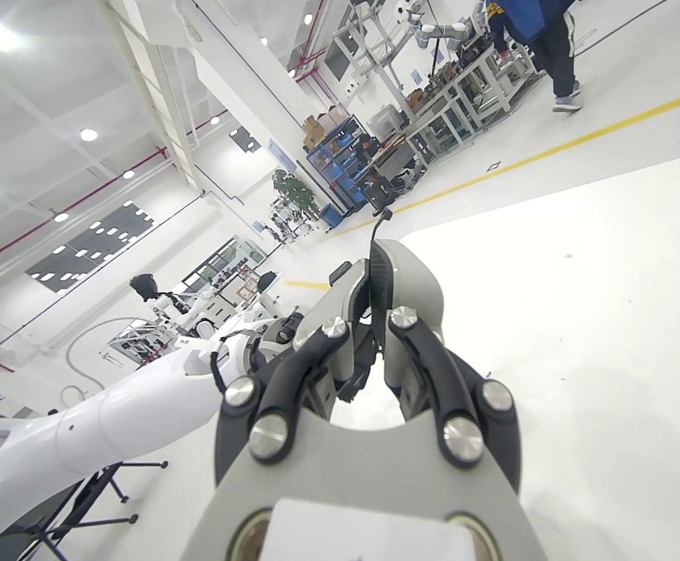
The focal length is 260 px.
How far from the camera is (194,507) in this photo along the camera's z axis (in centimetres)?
196.8

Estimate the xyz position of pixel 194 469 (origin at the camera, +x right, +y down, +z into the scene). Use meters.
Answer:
(-1.132, 1.490, 2.354)

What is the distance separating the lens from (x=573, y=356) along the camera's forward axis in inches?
9.77

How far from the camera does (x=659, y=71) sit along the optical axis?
4.566 feet

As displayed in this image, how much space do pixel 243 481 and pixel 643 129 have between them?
2.35 m

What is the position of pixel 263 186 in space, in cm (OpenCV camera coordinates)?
(-194.0, -246.7, 664.7)

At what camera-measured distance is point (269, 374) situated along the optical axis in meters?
0.08

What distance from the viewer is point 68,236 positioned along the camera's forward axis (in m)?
6.09

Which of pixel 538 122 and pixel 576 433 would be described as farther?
pixel 538 122

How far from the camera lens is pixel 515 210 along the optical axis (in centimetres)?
47.4

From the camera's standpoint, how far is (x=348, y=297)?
0.10 metres

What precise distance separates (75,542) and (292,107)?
20.772 ft

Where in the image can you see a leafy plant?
(292,187)

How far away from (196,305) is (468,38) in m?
4.50

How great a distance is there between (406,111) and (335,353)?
4.71 m

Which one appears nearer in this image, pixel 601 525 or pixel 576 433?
pixel 601 525

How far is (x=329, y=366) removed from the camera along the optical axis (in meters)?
0.09
